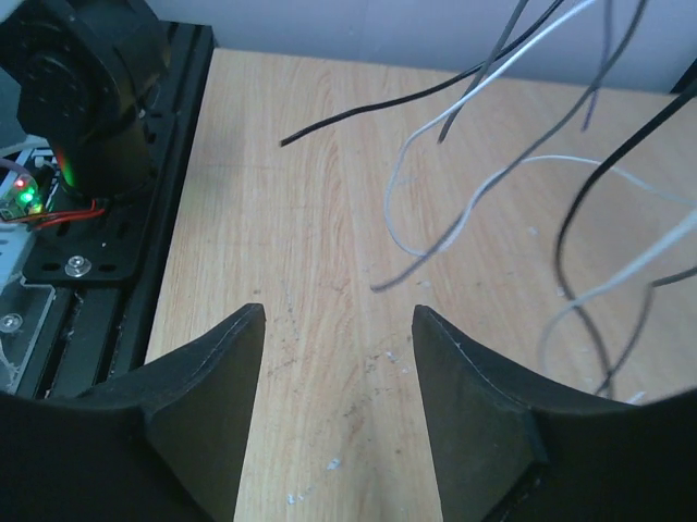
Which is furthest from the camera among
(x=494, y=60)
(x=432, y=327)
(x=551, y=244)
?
(x=494, y=60)

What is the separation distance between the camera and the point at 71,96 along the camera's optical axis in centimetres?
24.6

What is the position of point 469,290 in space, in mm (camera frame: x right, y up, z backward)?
(94, -22, -340)

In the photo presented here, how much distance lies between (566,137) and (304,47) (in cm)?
36.4

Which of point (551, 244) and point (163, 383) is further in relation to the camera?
point (551, 244)

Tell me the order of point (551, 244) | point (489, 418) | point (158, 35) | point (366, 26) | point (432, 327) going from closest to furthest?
point (489, 418), point (432, 327), point (158, 35), point (551, 244), point (366, 26)

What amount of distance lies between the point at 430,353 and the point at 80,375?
0.749ft

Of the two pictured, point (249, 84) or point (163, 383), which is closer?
point (163, 383)

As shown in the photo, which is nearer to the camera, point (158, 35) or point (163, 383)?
point (163, 383)

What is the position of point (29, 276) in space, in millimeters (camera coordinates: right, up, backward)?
(-210, -9, -276)

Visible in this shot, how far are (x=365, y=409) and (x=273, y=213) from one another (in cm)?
17.9

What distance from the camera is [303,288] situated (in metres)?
0.317

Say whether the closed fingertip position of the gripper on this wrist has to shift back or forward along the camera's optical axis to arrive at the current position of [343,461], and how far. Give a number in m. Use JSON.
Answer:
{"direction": "forward", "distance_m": 0.097}

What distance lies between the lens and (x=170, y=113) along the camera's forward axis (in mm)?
409

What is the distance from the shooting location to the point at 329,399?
267 mm

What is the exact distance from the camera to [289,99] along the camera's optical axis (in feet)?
1.551

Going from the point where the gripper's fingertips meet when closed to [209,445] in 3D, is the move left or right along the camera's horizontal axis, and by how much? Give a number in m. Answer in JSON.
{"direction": "left", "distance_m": 0.025}

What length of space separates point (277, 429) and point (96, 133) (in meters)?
0.222

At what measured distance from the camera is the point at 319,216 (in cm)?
36.6

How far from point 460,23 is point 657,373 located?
49.7cm

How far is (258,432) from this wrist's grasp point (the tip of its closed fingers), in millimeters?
137

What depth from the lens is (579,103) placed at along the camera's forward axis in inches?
22.56

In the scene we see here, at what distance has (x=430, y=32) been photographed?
0.587 m

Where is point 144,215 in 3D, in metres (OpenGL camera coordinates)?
(-0.157, 0.036, -0.322)

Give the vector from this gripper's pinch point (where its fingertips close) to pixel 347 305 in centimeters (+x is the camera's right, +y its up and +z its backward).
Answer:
(0.3, -1.2, -16.5)

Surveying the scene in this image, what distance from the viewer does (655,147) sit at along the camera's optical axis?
1.730ft

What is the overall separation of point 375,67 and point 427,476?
0.485 metres
